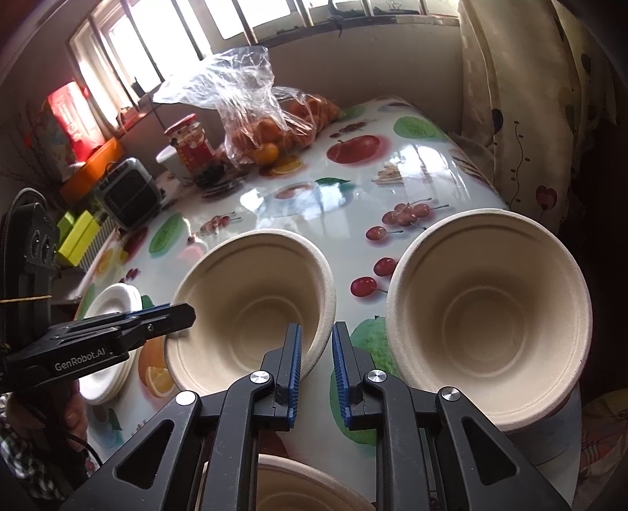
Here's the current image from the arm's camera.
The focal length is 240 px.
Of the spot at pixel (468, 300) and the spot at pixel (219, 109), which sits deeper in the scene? the spot at pixel (219, 109)
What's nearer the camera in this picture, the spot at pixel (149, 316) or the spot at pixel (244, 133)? the spot at pixel (149, 316)
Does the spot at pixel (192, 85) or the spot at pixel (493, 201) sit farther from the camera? the spot at pixel (192, 85)
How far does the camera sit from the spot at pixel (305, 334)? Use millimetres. about 169 mm
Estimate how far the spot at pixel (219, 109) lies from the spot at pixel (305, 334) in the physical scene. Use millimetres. about 407 mm
